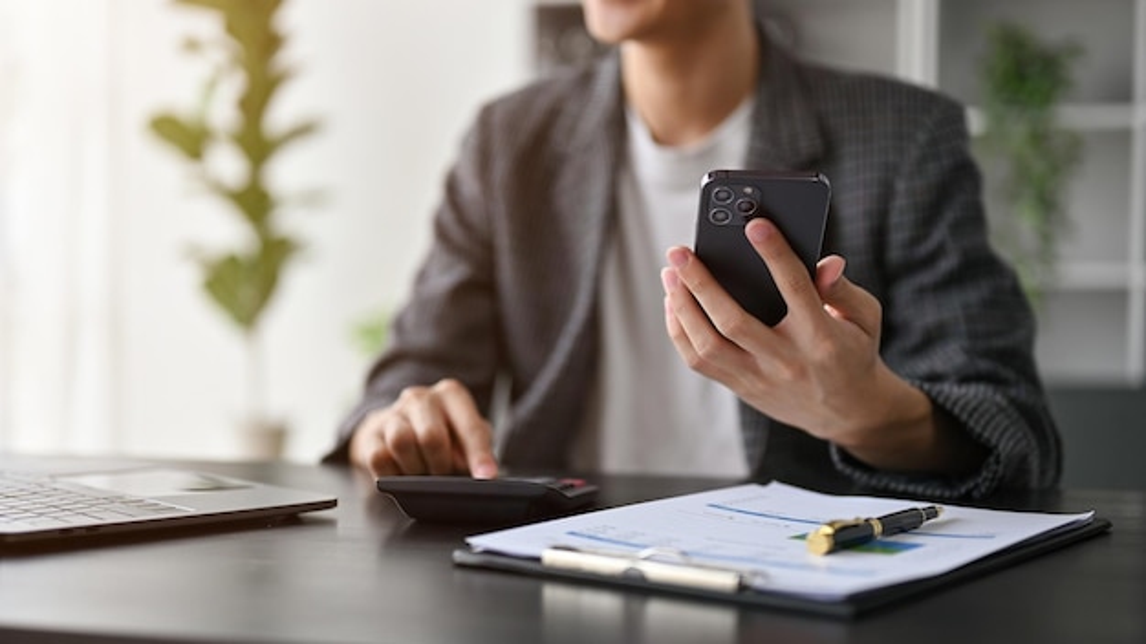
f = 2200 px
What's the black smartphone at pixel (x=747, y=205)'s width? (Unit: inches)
approx. 3.0in
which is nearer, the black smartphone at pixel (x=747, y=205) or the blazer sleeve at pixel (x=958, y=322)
the black smartphone
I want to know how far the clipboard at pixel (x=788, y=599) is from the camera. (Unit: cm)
approx. 104.4cm
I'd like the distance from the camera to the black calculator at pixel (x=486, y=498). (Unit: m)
approx. 1.290m
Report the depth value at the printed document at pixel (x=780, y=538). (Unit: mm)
approx. 1173mm
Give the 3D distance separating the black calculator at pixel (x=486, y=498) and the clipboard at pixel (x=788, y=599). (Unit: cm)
approx. 29.1cm
